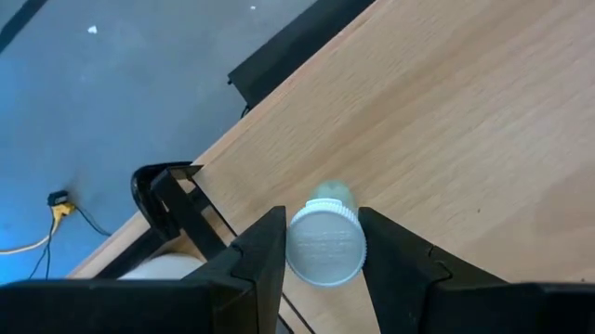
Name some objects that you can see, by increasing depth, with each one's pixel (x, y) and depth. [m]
- white round object: [326, 248], 0.093 m
- black metal bracket: [201, 230], 0.132 m
- white round object: [170, 265], 0.300 m
- yellow power cable: [60, 211], 1.385 m

